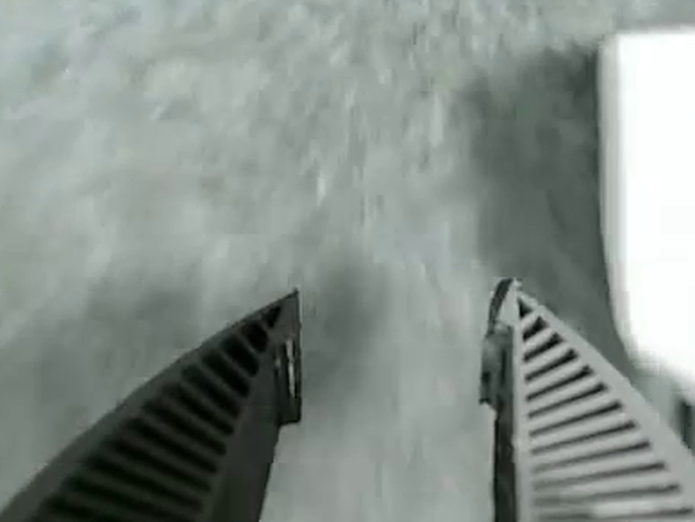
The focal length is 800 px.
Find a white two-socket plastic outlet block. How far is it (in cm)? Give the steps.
Location: (685, 93)
Edge pixels: (685, 29), (685, 395)
Size in the image = 395 - 29 = 366 px
Real size ≈ 6.7 cm
Depth = focal length · real size / size in the image = 800 · 6.7 / 366 = 14.6 cm
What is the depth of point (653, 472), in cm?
8.7
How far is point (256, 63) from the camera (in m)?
0.16
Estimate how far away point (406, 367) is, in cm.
16.0
